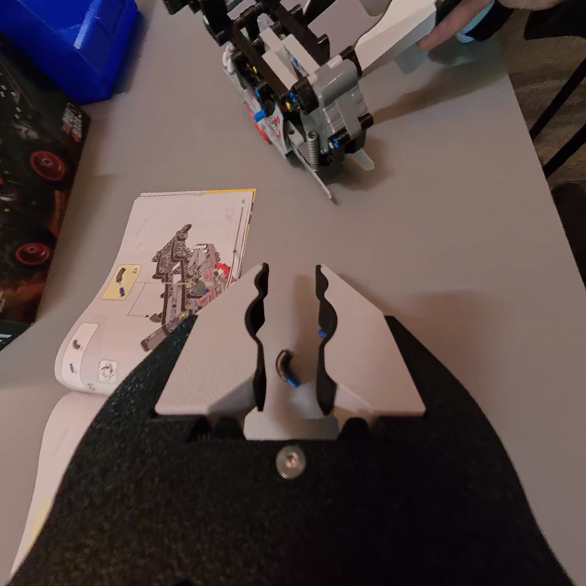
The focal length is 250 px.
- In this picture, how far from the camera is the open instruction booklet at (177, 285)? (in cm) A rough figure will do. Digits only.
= 21
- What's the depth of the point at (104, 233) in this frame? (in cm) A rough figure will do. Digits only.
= 25
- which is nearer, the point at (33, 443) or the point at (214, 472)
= point at (214, 472)
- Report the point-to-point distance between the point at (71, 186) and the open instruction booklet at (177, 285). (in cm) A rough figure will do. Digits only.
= 20
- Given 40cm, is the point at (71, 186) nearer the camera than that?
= yes
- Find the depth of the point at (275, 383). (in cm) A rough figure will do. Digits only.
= 17
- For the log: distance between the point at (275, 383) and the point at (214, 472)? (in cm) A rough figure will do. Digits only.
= 13
